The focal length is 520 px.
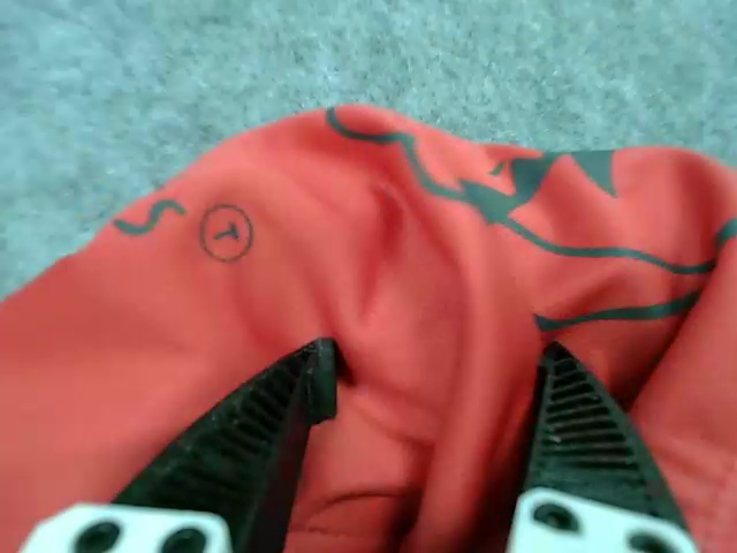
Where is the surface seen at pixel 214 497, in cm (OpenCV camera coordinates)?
(-2.3, 3.7, 8.5)

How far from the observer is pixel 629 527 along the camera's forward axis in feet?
0.24

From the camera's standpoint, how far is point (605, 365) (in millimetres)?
130

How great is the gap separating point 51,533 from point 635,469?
0.293ft

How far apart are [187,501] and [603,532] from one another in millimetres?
62

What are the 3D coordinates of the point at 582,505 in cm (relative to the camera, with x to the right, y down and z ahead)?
(3.3, 3.4, 7.6)

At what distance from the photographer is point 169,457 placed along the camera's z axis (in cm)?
9.0

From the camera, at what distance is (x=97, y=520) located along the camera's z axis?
7.4 centimetres

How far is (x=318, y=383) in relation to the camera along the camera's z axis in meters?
0.12

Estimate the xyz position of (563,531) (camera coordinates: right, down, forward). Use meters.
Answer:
(0.029, 0.036, 0.073)

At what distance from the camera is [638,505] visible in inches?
3.12

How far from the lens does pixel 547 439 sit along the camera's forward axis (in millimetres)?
94

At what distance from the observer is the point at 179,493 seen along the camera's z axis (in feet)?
0.28

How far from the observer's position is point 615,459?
8.9 cm
